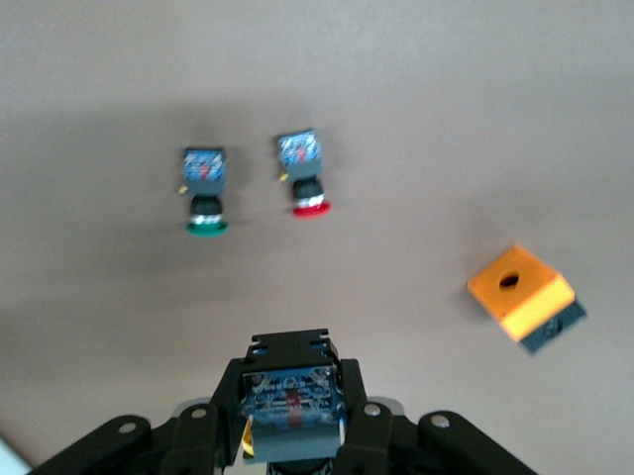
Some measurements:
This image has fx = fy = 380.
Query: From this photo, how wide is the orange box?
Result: 2.9 in.
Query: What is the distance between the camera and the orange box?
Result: 14.9 in.
